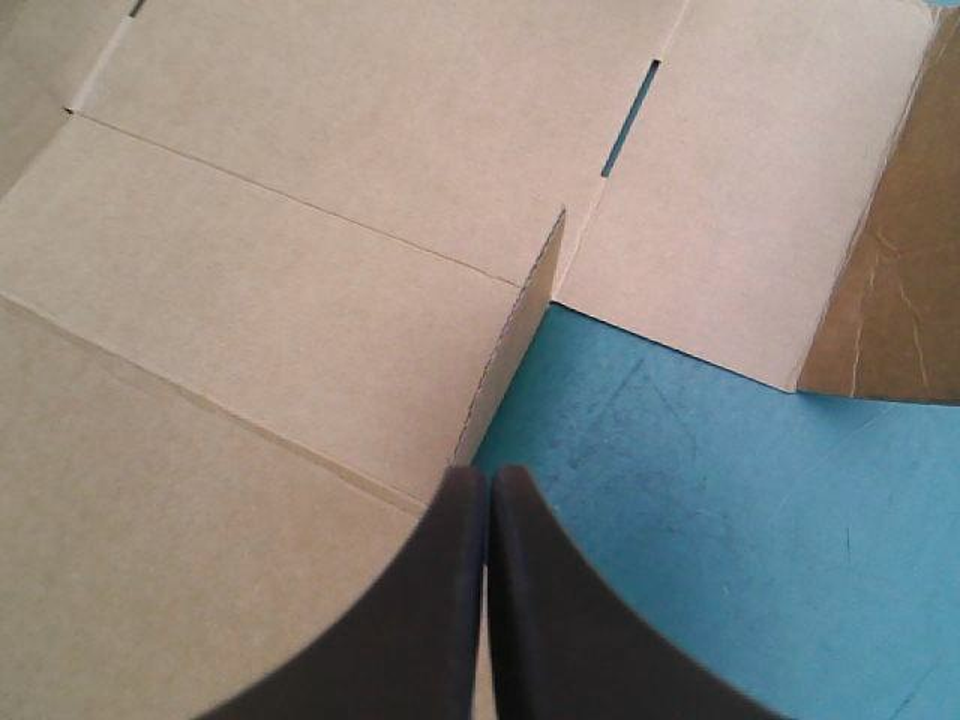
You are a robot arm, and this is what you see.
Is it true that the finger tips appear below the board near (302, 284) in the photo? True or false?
true
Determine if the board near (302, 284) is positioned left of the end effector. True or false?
true
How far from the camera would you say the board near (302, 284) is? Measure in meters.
0.345
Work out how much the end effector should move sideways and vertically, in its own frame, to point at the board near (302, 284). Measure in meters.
0.084 to the left, 0.031 down
